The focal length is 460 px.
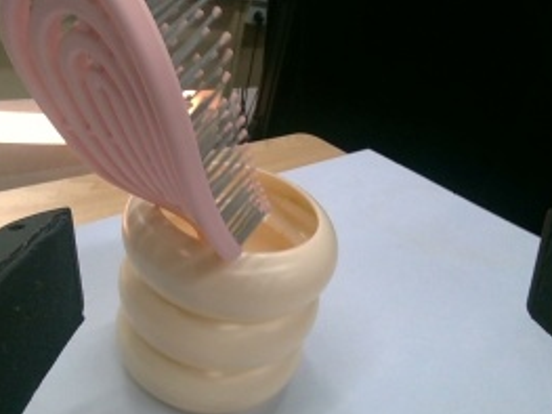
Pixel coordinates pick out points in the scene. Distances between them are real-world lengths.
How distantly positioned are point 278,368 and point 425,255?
222 mm

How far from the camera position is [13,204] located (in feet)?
1.204

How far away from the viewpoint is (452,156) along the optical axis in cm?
111.4

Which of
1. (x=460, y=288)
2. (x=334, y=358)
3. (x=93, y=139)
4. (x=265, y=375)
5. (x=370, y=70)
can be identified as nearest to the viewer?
(x=93, y=139)

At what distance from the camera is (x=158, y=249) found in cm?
18.6

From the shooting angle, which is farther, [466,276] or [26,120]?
[26,120]

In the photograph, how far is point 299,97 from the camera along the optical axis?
1454 mm

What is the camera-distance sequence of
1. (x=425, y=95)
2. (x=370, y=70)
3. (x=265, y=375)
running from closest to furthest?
(x=265, y=375), (x=425, y=95), (x=370, y=70)

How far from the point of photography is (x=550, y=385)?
303 millimetres

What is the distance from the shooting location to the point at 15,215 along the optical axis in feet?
1.158

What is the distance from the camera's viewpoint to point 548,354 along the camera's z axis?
1.078ft

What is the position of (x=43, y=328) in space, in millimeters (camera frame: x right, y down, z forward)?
(-40, 21, 76)

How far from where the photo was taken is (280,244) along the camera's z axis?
0.242m

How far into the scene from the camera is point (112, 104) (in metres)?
0.129

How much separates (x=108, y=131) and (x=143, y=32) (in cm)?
4.5

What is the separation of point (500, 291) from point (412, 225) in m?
0.098

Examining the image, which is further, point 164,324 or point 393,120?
point 393,120

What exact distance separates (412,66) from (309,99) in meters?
0.371

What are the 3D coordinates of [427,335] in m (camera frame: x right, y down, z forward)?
(0.104, 0.089, 0.318)

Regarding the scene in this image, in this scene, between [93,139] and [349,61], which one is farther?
[349,61]

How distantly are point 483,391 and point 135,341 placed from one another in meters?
0.214

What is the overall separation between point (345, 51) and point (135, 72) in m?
1.244

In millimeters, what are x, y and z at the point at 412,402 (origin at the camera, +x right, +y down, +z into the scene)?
(79, 114, 266)
